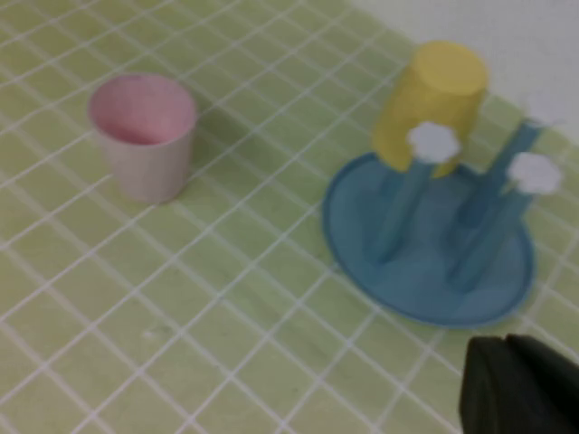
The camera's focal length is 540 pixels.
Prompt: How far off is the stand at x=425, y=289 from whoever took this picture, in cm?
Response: Depth: 46.2 cm.

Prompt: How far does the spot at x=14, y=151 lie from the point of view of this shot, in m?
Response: Depth: 0.483 m.

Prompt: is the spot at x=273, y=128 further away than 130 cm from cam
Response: no

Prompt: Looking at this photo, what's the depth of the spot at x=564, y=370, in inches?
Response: Looks like 3.9 in.

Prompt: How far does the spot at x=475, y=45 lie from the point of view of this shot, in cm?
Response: Maybe 62.5 cm.

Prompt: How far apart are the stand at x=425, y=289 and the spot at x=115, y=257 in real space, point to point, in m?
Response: Around 0.256 m.

